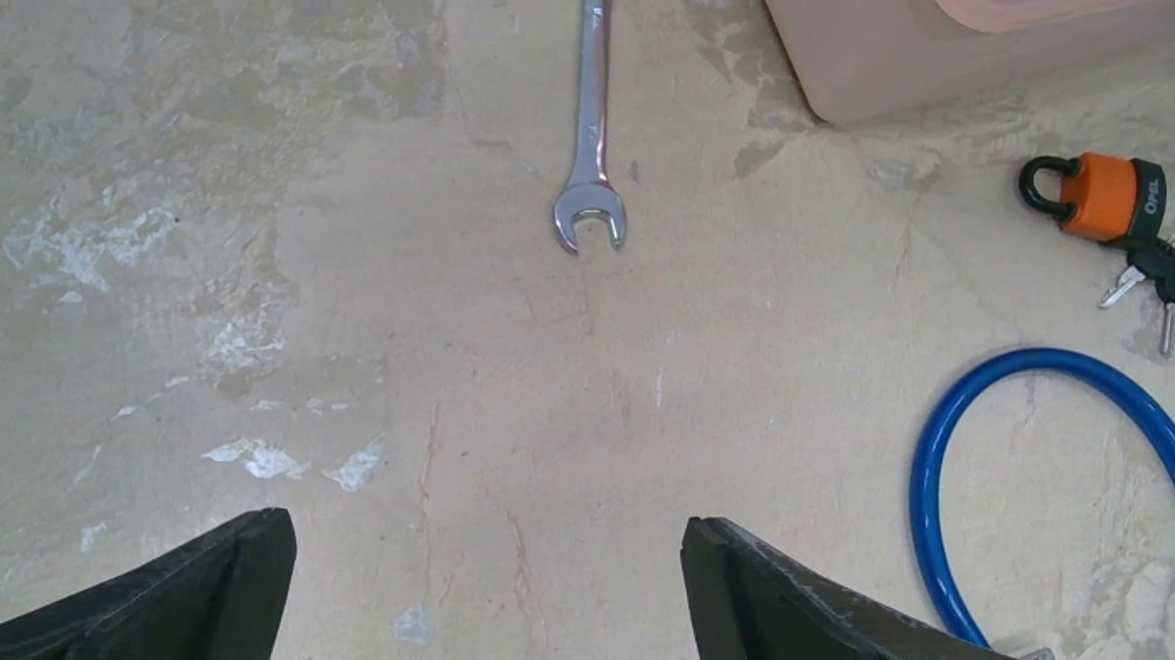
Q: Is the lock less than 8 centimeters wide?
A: yes
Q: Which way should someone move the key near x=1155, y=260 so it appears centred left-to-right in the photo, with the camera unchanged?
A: left
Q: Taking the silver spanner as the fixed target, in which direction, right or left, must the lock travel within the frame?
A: left
